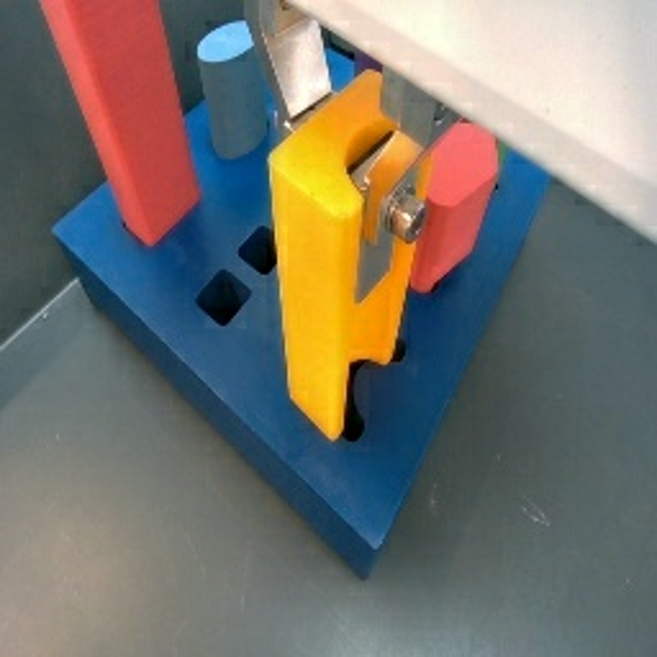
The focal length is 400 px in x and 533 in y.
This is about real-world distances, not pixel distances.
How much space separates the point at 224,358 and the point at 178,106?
10.2 centimetres

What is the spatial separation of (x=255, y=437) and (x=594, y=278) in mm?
261

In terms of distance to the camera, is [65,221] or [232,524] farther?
[65,221]

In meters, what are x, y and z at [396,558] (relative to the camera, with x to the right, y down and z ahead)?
(0.039, 0.089, 0.205)

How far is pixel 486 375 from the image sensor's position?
0.253 m

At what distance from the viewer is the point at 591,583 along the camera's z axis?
200mm

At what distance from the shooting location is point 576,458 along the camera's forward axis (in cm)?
22.9

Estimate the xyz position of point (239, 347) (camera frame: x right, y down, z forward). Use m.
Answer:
(-0.041, 0.007, 0.201)

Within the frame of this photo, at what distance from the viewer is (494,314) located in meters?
0.274

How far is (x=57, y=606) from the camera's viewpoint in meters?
0.193

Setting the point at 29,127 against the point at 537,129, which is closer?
the point at 537,129

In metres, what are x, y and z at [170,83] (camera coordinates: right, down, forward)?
(-0.076, -0.092, 0.199)

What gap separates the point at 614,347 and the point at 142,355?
31.0 centimetres

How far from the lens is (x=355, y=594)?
0.197 metres

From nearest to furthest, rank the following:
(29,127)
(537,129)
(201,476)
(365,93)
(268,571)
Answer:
1. (537,129)
2. (365,93)
3. (268,571)
4. (201,476)
5. (29,127)

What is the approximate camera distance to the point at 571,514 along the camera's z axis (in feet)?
0.704

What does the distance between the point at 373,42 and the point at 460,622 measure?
0.196 meters

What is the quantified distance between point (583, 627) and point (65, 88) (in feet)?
1.215

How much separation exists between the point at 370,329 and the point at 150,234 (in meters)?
0.137

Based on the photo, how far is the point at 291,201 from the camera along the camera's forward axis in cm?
11.7

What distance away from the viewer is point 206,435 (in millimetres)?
233

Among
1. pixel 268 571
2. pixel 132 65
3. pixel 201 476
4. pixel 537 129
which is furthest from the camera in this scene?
pixel 201 476

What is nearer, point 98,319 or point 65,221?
point 65,221
